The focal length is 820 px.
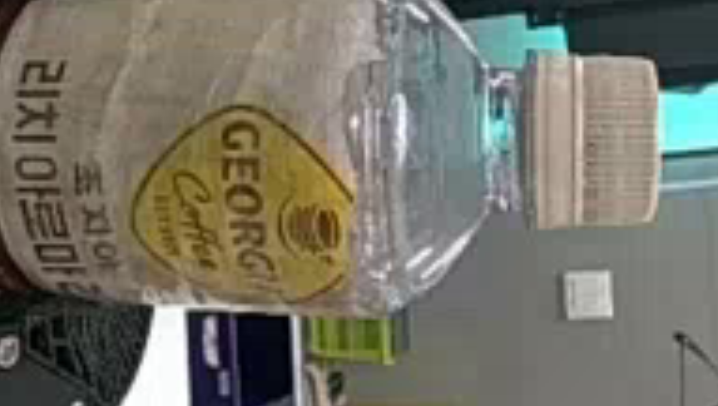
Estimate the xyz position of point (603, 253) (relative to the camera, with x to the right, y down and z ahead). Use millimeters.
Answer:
(656, 136, 2148)

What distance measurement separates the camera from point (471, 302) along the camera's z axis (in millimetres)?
2247

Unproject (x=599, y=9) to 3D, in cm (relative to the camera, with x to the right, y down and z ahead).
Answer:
(44.2, -35.5, 144.0)

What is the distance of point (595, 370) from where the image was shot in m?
2.15

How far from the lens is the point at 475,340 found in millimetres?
2241

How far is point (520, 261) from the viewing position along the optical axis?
7.249 ft

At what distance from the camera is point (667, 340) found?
209.6cm

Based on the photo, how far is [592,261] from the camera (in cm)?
215.5

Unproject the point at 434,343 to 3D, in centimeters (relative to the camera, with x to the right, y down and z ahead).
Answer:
(21.3, 38.5, 227.6)

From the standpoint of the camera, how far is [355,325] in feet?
6.60

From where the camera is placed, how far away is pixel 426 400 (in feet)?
7.48

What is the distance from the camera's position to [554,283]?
218.3 cm

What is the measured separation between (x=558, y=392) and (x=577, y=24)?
3.593 ft
